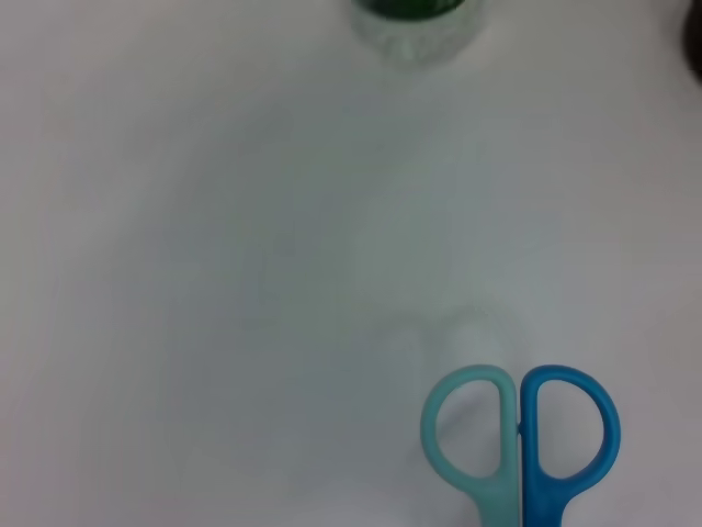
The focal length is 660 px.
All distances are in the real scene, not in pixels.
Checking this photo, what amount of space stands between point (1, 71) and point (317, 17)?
15.7 centimetres

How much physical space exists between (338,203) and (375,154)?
2.7 cm

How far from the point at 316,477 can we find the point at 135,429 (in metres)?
0.072

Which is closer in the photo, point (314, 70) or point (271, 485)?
point (271, 485)

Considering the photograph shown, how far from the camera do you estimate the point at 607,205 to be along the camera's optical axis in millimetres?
257

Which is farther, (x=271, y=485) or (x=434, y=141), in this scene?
(x=434, y=141)

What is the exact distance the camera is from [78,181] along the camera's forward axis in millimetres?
296

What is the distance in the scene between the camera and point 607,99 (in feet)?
0.894

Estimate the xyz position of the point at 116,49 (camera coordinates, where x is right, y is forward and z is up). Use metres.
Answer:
(-0.115, 0.321, 0.103)

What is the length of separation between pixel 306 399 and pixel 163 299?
0.073 m

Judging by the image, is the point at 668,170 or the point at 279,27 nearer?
the point at 668,170

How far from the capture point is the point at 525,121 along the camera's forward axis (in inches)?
10.81

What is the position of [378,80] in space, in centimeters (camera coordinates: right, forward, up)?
(0.9, 29.1, 8.1)

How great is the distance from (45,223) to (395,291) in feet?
0.512

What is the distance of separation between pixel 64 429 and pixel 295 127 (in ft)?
0.501

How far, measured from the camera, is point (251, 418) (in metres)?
0.248

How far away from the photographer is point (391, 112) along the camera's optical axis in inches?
11.21

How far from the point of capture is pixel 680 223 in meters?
0.251

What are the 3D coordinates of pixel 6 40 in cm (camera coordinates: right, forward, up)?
(-17.8, 33.8, 11.4)

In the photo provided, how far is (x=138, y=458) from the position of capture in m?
0.249

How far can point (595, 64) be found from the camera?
0.279 meters
